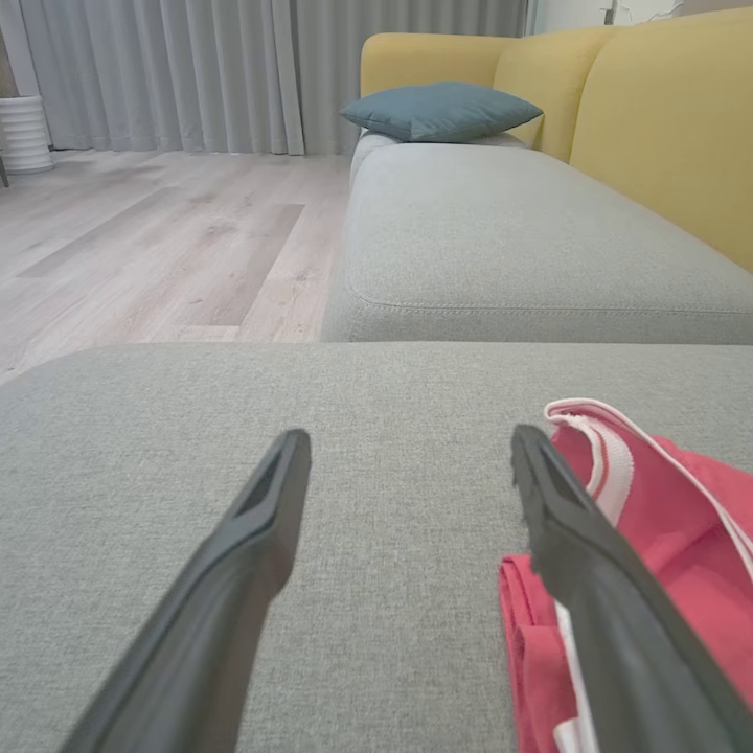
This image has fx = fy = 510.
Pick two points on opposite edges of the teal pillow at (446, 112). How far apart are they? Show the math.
Physical size ≈ 65.6 cm
Endpoints: (341, 112), (542, 112)
Size in the image = 542 − 341 = 201 px
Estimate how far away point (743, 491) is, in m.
0.194
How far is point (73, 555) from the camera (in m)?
0.218
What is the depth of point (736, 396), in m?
0.328
